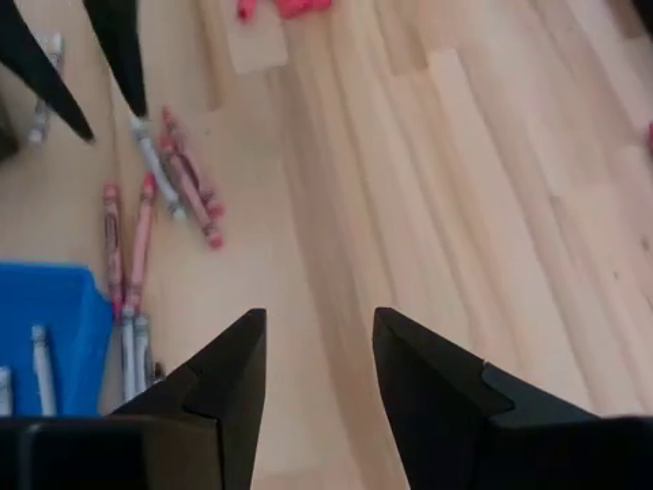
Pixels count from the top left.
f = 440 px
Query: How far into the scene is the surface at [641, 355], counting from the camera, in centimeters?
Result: 27.8 centimeters.
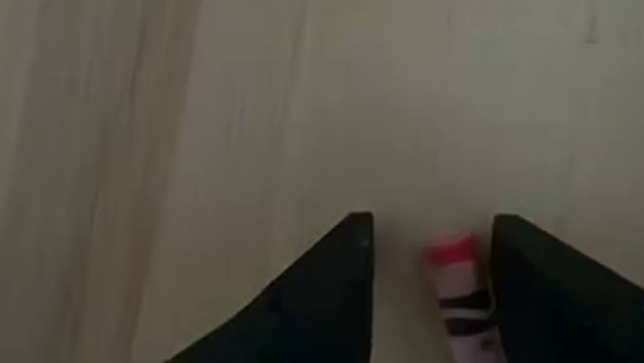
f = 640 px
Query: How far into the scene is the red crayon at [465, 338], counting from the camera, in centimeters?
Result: 10.5 centimeters.
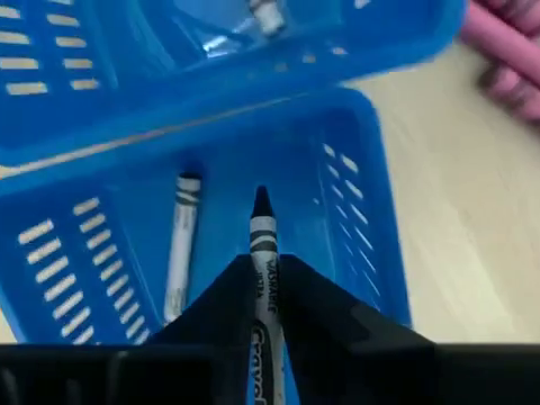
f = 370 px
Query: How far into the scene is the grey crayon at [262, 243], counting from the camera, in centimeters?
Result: 10.4 centimeters.
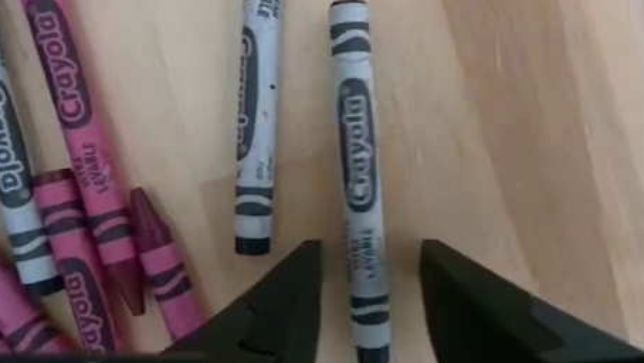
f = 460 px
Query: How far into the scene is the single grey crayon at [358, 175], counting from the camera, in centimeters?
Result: 10.2 centimeters.
